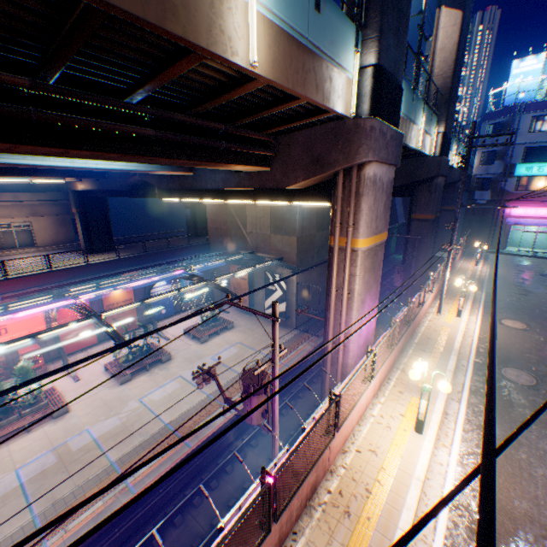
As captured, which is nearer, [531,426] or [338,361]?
[531,426]

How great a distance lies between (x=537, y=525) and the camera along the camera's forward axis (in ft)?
19.9

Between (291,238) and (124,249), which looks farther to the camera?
(124,249)

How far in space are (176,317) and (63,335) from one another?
9.80 m

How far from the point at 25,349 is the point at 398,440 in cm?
2446

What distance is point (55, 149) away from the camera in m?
6.21

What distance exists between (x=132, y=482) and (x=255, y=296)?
1847cm

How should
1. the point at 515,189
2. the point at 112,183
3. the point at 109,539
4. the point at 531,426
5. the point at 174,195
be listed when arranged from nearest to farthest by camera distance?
the point at 531,426, the point at 109,539, the point at 174,195, the point at 112,183, the point at 515,189

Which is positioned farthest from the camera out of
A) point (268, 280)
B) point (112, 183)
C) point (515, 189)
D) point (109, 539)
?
point (515, 189)

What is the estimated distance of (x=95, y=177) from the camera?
69.1ft

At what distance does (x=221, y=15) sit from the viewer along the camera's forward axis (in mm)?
4984

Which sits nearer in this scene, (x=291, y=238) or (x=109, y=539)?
(x=109, y=539)

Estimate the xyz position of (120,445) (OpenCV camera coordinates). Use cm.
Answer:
(-811, 915, 1453)

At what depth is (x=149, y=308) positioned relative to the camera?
25.7m

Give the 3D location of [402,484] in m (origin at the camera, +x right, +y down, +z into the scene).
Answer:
(3.18, 5.18, 6.73)

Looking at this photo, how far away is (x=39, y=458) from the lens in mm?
13844

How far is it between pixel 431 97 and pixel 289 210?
1286 cm

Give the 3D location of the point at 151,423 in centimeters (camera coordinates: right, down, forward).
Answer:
(-709, 873, 1591)

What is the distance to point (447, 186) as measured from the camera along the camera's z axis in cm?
3117

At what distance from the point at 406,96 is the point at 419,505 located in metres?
16.2

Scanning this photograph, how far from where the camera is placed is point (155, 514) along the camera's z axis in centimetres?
1270

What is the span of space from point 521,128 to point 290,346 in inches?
1346

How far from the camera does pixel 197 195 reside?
17.5 m
